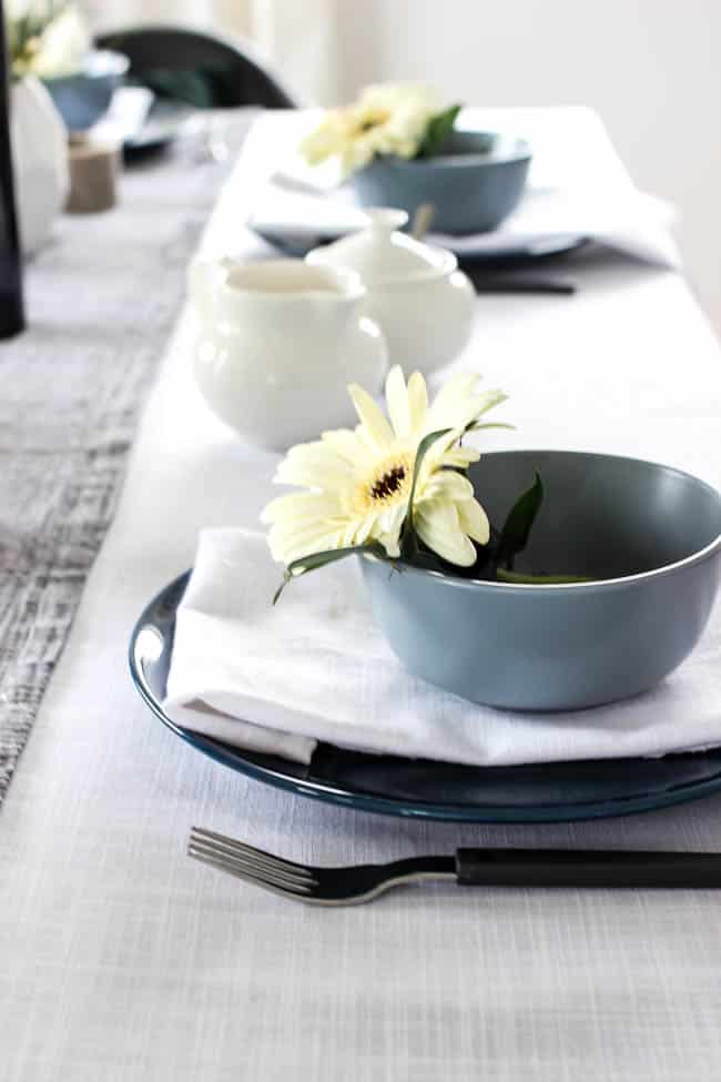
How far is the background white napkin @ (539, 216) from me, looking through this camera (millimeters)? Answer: About 1874 millimeters.
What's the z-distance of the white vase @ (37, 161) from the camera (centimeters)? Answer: Its depth is about 190.5 centimeters.
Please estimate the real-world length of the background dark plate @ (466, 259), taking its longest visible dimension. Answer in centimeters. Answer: 26.6 centimeters.
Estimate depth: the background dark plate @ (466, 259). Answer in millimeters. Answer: That's 1798 millimeters.
